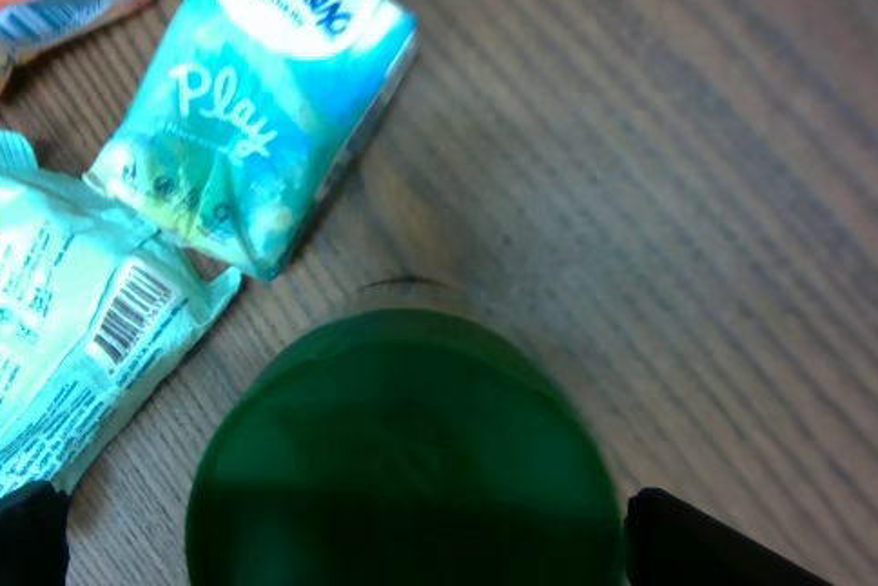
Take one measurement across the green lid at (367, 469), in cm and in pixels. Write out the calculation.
Actual size ≈ 5.9 cm
Edge pixels: (198, 469), (604, 469)
Size in the image = 604 − 198 = 406 px
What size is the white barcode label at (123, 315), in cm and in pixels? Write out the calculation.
Actual size ≈ 2.5 cm
Edge pixels: (94, 351), (155, 277)
Size in the image = √((155 − 94)² + (351 − 277)²) = 96 px
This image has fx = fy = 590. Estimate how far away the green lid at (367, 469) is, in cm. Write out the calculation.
Distance = focal length × actual size / size in the image = 590 × 5.9 / 406 = 8.6 cm
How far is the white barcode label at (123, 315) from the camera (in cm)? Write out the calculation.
Distance = focal length × actual size / size in the image = 590 × 2.5 / 96 = 15.4 cm
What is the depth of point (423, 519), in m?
0.083
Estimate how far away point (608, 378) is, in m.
0.163
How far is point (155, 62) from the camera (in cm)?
13.2
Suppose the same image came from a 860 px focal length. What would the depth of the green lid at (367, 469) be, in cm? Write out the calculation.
Distance = focal length × actual size / size in the image = 860 × 5.9 / 406 = 12.5 cm
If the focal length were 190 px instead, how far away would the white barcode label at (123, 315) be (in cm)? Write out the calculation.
Distance = focal length × actual size / size in the image = 190 × 2.5 / 96 = 4.9 cm
